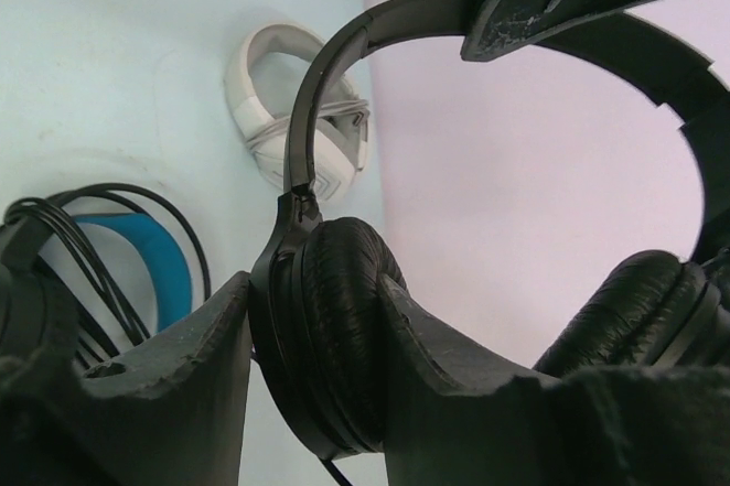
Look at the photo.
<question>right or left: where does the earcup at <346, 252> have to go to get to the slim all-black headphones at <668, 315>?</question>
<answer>right</answer>
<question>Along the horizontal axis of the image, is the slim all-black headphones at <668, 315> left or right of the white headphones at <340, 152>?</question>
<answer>right</answer>
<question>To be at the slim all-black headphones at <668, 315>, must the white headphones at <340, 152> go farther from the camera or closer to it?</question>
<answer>closer</answer>
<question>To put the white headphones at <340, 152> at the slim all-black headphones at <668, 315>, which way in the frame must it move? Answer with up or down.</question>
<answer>down</answer>
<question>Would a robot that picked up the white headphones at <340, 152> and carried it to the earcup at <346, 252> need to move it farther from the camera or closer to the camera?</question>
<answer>closer</answer>
